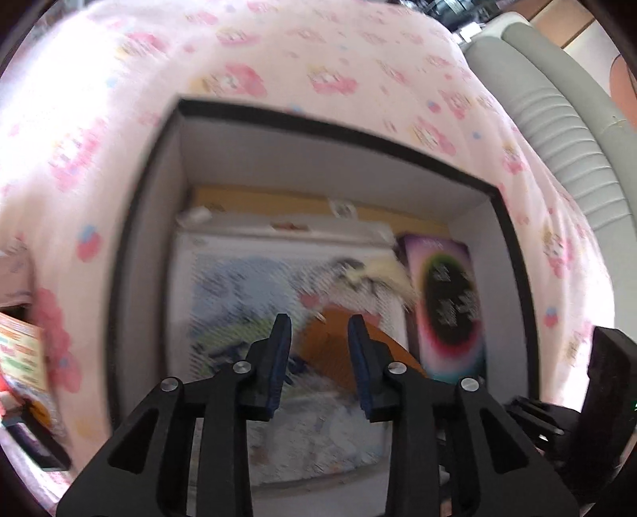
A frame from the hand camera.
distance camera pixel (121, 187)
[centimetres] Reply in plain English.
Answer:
Pixel (121, 187) sits 15.7 cm from the camera.
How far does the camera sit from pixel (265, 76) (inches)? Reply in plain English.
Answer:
Pixel (265, 76) lies at roughly 10.3 in from the camera.
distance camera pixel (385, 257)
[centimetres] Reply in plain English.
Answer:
The range from the camera to pixel (385, 257) is 19.6 cm.
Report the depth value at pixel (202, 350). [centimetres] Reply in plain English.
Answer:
In camera coordinates, pixel (202, 350) has a depth of 12.8 cm.
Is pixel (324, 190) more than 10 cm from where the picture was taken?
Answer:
yep
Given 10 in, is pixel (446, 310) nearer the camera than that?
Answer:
yep
